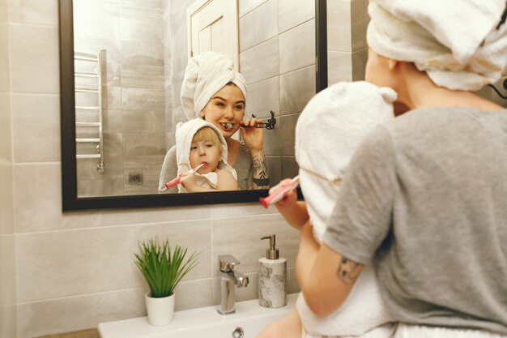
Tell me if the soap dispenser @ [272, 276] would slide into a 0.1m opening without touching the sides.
Yep.
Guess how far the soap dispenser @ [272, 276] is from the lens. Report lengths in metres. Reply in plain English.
The camera's distance to the soap dispenser @ [272, 276] comes out to 1.66m.
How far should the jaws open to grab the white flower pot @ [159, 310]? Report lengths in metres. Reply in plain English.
The white flower pot @ [159, 310] is approximately 0.08m in width.
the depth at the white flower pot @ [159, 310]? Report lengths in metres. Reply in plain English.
Seen from the camera, the white flower pot @ [159, 310] lies at a depth of 1.53m.
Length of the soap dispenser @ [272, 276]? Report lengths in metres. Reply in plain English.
The object referred to as the soap dispenser @ [272, 276] is roughly 0.18m long.
